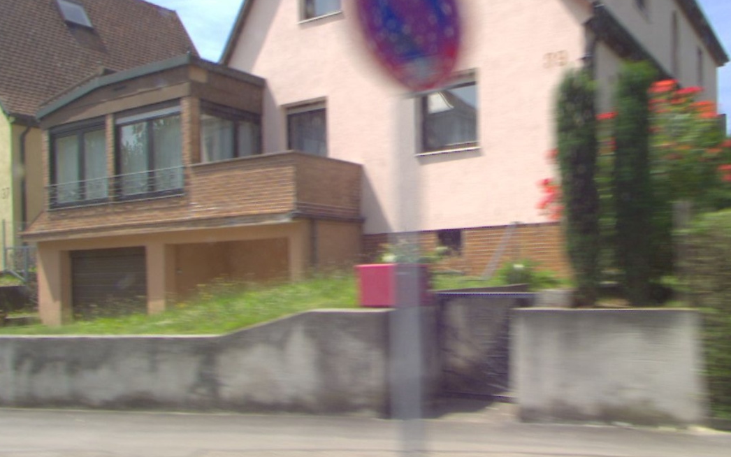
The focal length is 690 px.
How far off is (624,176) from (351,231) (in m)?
7.51

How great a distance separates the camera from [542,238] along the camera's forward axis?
35.6 ft

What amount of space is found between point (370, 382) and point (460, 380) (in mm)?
1468

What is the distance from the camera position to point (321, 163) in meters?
12.1

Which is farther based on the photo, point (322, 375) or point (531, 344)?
point (322, 375)

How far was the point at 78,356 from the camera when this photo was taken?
687 centimetres

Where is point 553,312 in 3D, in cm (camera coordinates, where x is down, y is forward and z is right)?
(67, 556, 157)

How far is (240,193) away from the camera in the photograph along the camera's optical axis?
12290 mm

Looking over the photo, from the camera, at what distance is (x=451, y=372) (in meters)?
6.95

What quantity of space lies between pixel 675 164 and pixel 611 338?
5.80 ft

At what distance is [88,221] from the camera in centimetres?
1491

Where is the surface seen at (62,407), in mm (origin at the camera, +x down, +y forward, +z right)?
(1659, 6828, -2870)

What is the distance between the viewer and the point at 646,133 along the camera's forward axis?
5688mm

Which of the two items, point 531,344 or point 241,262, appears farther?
point 241,262

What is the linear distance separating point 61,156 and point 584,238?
13468 mm

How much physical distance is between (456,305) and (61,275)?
1172 cm

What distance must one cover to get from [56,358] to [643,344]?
546 centimetres

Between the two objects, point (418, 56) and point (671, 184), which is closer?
point (418, 56)

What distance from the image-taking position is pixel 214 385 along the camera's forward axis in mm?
6434

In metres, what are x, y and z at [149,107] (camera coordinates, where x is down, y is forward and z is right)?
(-2.21, 13.92, -4.09)

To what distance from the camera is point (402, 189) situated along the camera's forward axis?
41.2 ft

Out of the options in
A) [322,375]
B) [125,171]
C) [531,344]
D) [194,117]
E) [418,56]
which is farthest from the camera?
[125,171]

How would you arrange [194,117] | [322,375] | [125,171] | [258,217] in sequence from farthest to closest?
[125,171]
[194,117]
[258,217]
[322,375]
